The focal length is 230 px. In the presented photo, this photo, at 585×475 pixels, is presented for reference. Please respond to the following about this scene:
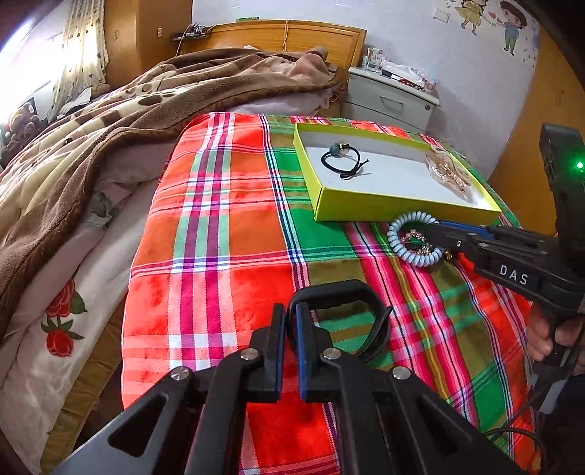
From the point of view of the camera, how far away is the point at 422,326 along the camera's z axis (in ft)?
0.453

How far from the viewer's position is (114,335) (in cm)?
27.8

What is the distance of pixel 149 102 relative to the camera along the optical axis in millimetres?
490

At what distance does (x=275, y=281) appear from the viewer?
0.148 m

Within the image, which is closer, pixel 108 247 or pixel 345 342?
pixel 345 342

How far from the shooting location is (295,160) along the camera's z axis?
25.0 centimetres

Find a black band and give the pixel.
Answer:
[347, 303]

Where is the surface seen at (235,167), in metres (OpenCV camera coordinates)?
(-0.058, -0.090, 0.225)

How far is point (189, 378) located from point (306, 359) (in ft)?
0.135

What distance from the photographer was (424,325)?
13.8cm

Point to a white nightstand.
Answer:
[391,99]

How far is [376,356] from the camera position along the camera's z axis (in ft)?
0.405

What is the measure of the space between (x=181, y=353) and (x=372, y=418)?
0.109m

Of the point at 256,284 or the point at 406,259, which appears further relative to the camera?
the point at 406,259

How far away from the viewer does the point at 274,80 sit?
0.522 metres

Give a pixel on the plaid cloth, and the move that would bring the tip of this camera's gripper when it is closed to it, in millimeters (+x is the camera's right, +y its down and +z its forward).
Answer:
(227, 238), offset (-47, -45, 36)

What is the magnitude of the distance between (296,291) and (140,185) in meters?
0.388

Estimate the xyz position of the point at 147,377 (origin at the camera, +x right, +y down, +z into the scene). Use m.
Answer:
(-0.083, 0.074, 0.097)

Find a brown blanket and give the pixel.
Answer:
(110, 121)

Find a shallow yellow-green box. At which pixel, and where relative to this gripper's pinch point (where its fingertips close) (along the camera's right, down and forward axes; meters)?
(329, 210), offset (0.033, -0.068, 0.050)

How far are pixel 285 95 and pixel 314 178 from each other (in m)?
0.506

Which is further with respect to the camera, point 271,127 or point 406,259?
point 271,127

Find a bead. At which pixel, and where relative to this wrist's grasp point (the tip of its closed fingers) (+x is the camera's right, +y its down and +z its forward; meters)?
[342, 161], offset (0.066, -0.146, 0.127)
